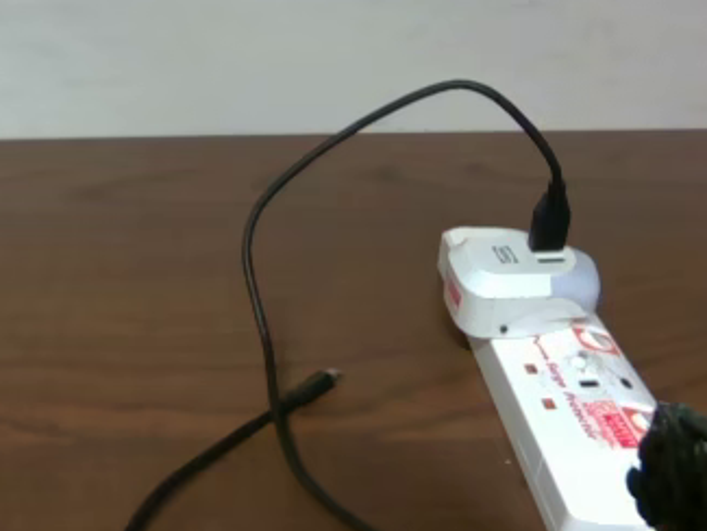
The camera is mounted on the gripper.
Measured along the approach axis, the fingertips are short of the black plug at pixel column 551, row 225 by 9 in.
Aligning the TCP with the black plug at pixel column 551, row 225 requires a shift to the right.
